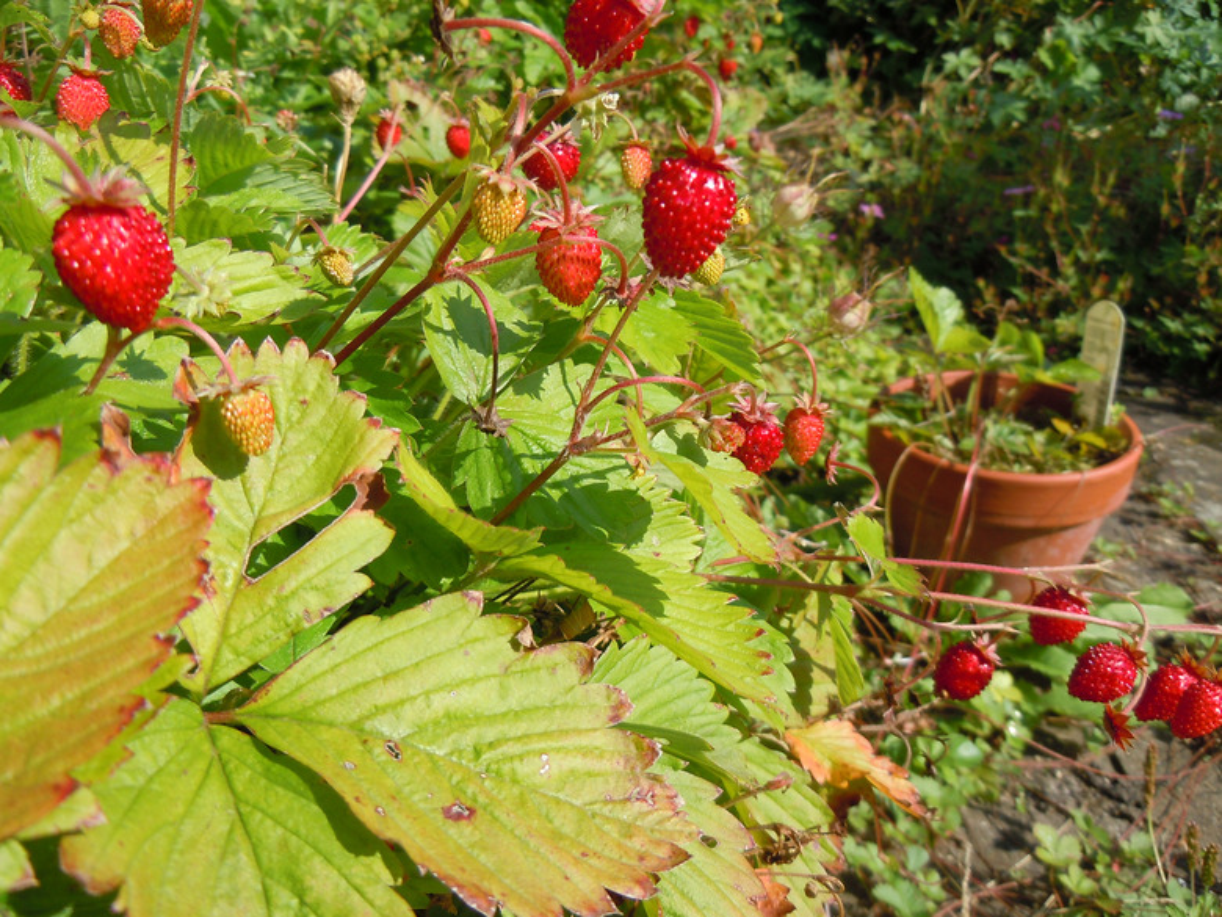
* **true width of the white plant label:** 1.8 centimeters.
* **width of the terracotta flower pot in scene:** 11.2 centimeters.
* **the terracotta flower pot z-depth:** 56.5 centimeters.
